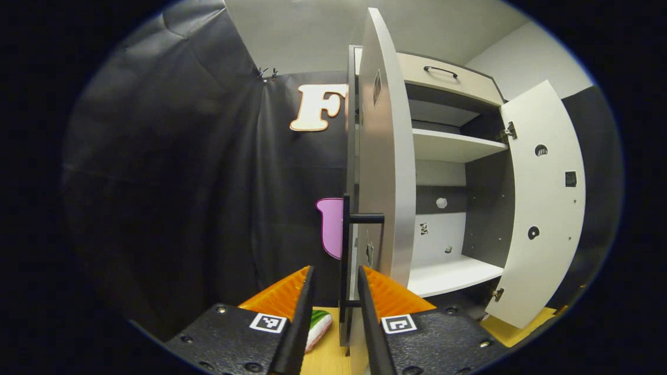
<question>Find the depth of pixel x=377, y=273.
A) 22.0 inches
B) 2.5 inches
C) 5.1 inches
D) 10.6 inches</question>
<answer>C</answer>
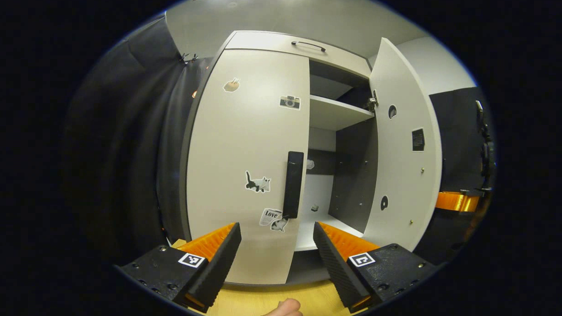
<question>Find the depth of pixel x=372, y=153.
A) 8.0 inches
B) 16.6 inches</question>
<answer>B</answer>
